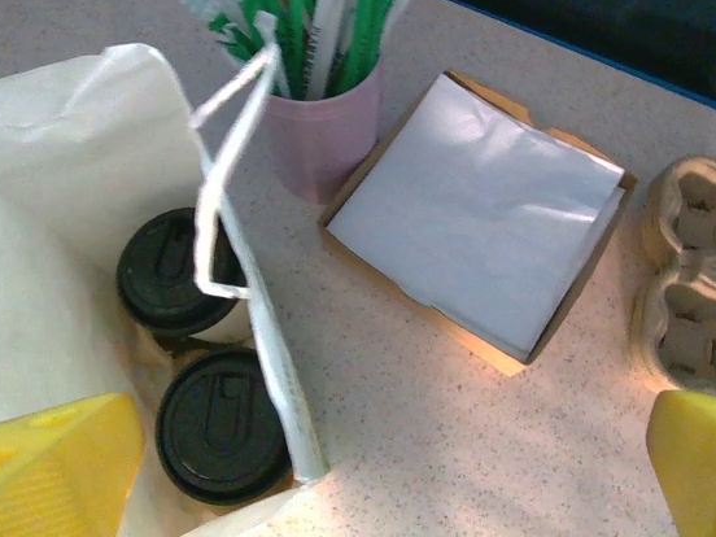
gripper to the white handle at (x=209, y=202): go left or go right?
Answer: left
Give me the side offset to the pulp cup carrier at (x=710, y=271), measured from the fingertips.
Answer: 25.9 centimetres right
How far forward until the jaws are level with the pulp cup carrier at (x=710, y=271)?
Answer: around 28.4 centimetres
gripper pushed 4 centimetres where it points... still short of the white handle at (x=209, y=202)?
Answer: yes
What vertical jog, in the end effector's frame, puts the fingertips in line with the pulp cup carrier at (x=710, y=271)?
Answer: 13.8 centimetres down
